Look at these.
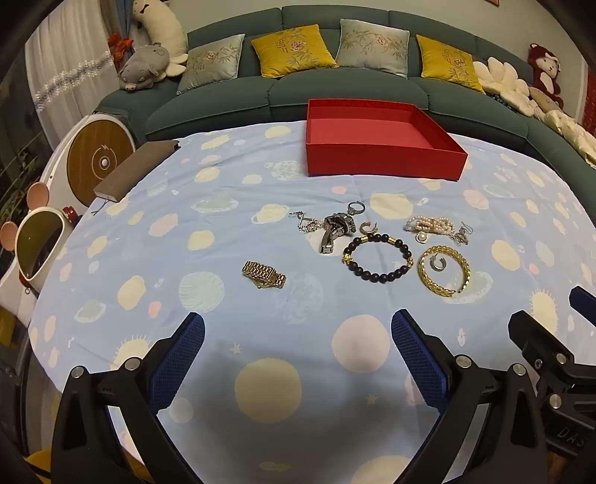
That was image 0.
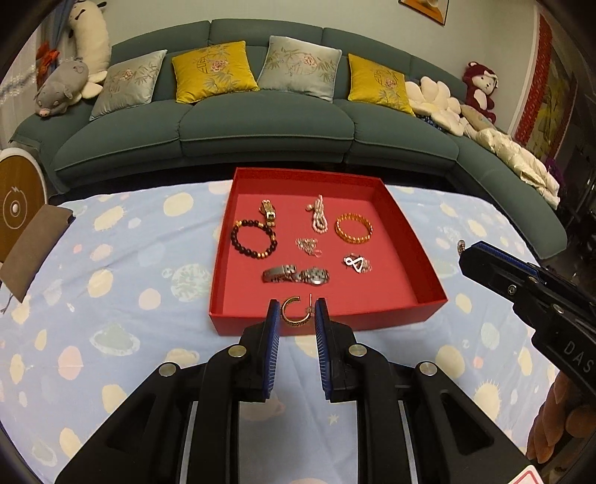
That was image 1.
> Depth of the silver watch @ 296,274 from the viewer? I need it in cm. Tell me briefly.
Close to 26.4 centimeters.
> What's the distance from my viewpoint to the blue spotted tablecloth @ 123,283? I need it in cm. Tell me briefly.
That's 22.2 centimeters.
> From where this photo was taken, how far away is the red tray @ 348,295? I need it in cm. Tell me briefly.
25.9 centimeters from the camera.
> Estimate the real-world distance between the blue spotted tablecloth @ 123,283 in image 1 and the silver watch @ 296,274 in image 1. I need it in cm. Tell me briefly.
Straight line: 21.8 centimeters.
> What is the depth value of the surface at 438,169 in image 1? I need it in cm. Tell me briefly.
The surface at 438,169 in image 1 sits about 107.1 centimeters away.
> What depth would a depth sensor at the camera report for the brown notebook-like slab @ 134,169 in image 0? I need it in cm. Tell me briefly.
Approximately 38.8 centimeters.
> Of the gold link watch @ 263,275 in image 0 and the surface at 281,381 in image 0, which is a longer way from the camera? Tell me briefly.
It would be the gold link watch @ 263,275 in image 0.
